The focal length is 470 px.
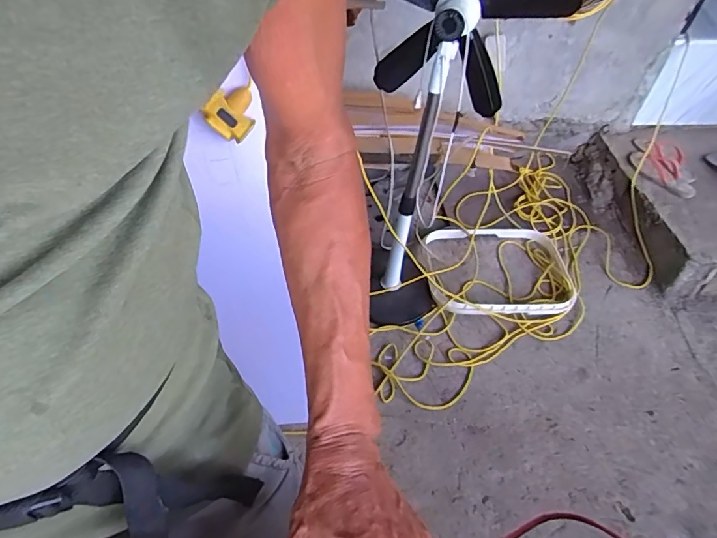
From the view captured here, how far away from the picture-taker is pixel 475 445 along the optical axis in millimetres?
1194

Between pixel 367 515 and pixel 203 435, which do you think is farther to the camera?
pixel 203 435

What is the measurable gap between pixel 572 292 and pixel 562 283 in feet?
0.143

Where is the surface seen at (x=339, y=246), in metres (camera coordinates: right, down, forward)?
(-0.014, -0.017, 0.351)

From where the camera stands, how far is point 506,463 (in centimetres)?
116.3

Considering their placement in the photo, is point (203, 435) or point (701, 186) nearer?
point (203, 435)

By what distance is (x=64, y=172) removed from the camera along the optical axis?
0.200 m

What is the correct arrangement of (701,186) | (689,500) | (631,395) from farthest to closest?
1. (701,186)
2. (631,395)
3. (689,500)

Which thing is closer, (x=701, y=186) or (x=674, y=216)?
(x=674, y=216)

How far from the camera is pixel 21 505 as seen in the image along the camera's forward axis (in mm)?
233

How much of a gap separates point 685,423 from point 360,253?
1.313m

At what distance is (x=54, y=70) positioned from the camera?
156mm

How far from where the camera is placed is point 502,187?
68.83 inches

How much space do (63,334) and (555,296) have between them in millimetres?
1465

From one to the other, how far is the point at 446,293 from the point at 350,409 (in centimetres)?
108.3

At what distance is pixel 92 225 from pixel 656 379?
4.930 feet

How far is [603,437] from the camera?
121.8 cm

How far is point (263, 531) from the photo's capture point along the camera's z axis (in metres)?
0.450

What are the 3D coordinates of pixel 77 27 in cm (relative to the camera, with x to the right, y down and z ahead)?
(-9.4, -8.1, 15.4)

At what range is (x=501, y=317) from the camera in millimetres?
1399

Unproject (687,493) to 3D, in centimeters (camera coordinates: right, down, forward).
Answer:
(78.2, 53.4, 115.5)

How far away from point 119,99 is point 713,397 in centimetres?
161.8

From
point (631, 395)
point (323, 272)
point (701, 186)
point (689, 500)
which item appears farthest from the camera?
point (701, 186)
